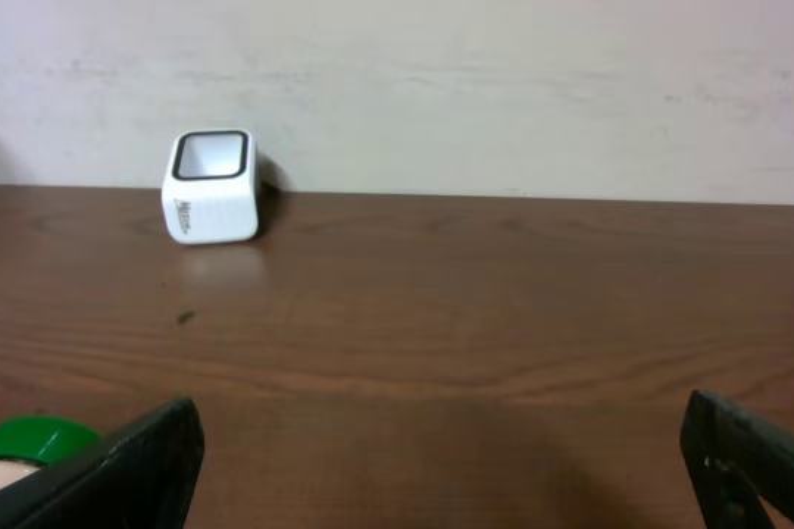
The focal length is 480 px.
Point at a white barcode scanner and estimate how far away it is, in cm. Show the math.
Location: (209, 187)
Endpoints: (162, 186), (258, 186)
Span in pixels = 258 − 162 = 96 px
Real span ≈ 8.9 cm
Depth = focal length × real span / span in pixels = 480 × 8.9 / 96 = 44.5 cm
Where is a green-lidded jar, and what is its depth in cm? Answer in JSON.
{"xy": [28, 440], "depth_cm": 20.9}
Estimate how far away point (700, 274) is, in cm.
45.9
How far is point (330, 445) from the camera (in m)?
0.28
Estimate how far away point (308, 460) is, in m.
0.28
